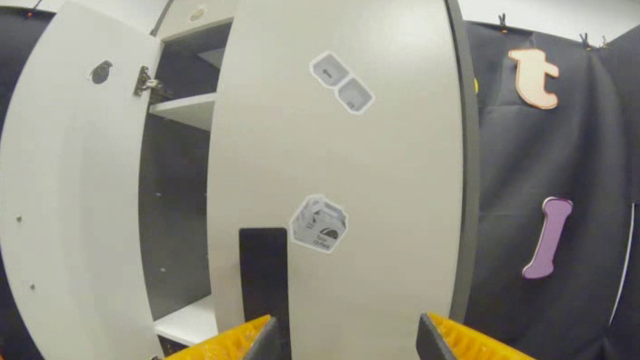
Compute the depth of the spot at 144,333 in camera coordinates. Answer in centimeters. Roughly 38.2 cm.
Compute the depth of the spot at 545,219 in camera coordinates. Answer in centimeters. Roughly 65.8 cm.
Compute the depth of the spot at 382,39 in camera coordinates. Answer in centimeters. Roughly 29.0 cm.
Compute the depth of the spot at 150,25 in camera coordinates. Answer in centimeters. Roughly 41.4 cm.
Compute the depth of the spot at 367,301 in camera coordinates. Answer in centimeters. Roughly 27.4 cm.
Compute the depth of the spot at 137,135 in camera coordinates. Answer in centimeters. Roughly 41.8 cm.
